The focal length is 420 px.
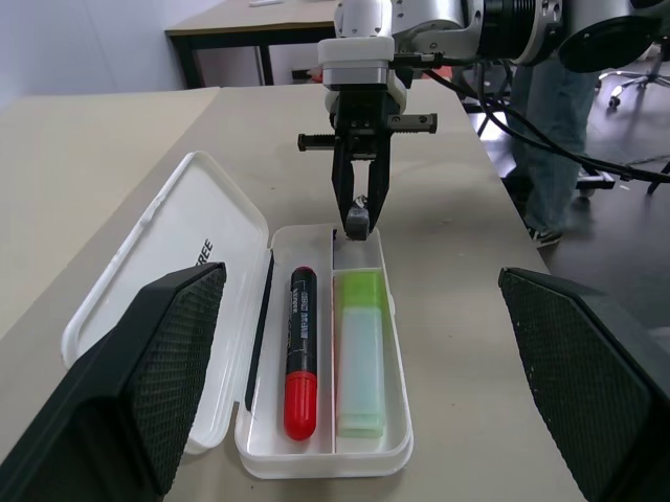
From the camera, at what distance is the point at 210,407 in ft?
0.72

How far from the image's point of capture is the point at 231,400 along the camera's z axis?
229 millimetres

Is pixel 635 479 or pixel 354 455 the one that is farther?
pixel 354 455

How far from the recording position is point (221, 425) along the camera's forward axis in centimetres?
21.4

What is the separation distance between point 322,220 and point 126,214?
0.668 ft

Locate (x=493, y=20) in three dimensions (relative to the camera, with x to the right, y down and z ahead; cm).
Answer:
(11.7, -17.2, 30.1)

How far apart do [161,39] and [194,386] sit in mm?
1285

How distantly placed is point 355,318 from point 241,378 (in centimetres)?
7.7

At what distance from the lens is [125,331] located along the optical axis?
0.07 meters

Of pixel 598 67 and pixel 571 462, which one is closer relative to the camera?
pixel 571 462

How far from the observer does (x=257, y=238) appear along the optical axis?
1.119 ft

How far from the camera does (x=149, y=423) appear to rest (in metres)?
0.06

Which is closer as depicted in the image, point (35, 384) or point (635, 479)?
point (635, 479)

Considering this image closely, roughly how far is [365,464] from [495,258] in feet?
0.62

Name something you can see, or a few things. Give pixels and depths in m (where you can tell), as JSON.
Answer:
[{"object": "red marker", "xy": [299, 350], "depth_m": 0.242}, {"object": "person", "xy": [544, 126]}]

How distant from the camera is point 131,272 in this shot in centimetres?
18.8

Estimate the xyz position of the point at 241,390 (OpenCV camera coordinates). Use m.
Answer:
(-0.053, 0.078, 0.236)

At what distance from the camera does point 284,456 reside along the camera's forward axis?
7.76 inches
